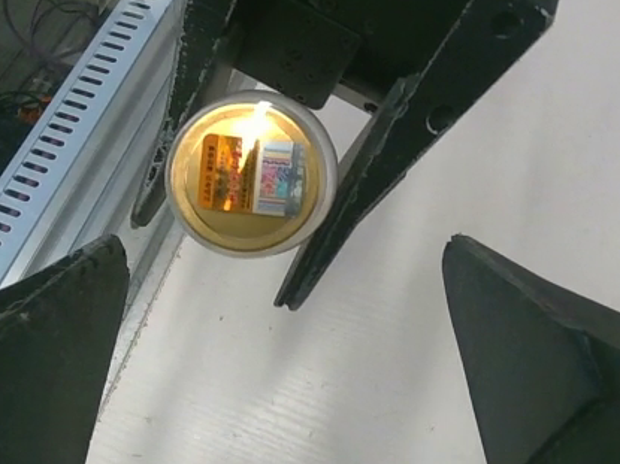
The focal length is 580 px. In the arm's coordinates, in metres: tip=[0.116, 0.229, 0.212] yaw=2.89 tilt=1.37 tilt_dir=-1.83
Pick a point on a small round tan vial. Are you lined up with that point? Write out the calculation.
Small round tan vial: at (251, 163)
Spot straight below the gripper: (286, 250)
Offset right in the image ≈ -0.010 m
Offset up in the image ≈ 0.015 m
Image right, in the arm's axes = (cos(yaw), sin(yaw)) = (cos(2.89), sin(2.89)) = (-0.969, 0.249)
Image up, in the arm's axes = (-sin(yaw), cos(yaw)) = (-0.249, -0.969)
Move = offset right · image right + offset up · image up = -0.010 · (-0.969, 0.249) + 0.015 · (-0.249, -0.969) = (0.006, -0.017) m
Target = tip + move = (0.116, 0.229) + (0.006, -0.017) = (0.122, 0.212) m
Distance to move = √(0.006² + (-0.017)²) = 0.018 m
Lined up (within 0.02 m)? 0.018 < 0.02, so yes
